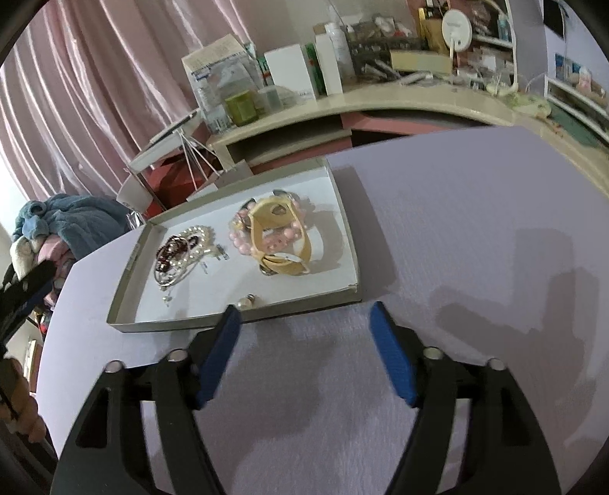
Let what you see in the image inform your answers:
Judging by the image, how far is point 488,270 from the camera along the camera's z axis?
0.516ft

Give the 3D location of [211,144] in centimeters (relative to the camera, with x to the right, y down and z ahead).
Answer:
(-25.4, -28.2, 57.5)

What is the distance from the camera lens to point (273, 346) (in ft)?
0.575

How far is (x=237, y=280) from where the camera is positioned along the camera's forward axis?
0.229 m

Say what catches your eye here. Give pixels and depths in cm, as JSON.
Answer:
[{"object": "tray", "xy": [346, 292], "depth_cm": 16.2}]

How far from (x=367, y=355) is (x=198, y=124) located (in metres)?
0.703

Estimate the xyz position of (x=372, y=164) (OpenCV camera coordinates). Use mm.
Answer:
(90, -110, 293)

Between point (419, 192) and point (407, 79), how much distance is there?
0.610 m

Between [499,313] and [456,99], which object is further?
[456,99]

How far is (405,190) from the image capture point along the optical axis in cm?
24.4

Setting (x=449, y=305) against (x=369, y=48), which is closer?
(x=449, y=305)

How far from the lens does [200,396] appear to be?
2.44 inches

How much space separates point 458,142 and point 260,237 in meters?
0.315

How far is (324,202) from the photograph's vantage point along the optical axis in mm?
265

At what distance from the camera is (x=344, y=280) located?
0.195m

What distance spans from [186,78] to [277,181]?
82.6 cm

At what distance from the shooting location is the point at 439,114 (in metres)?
0.471
